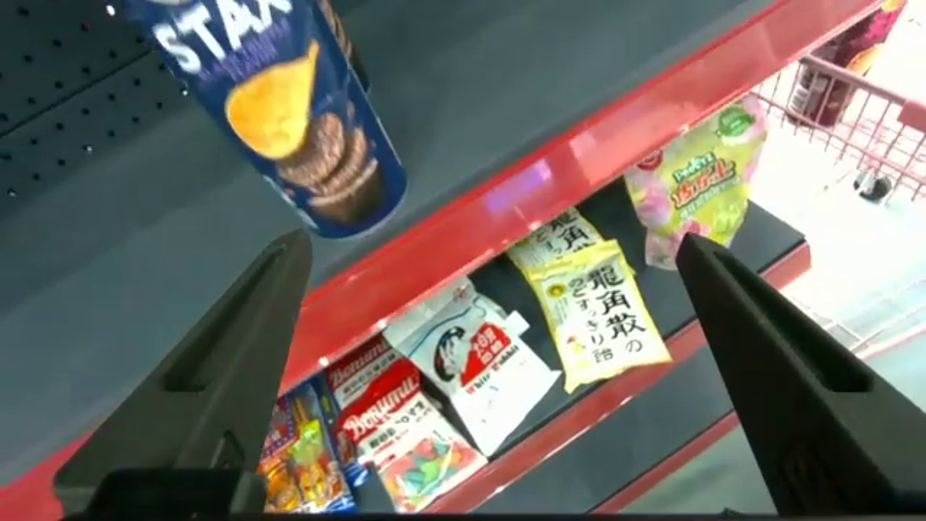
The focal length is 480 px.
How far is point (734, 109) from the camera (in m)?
0.543
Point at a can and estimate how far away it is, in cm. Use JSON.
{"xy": [252, 51], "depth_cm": 18.5}
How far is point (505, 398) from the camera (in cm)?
60.6
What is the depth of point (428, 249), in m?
0.269
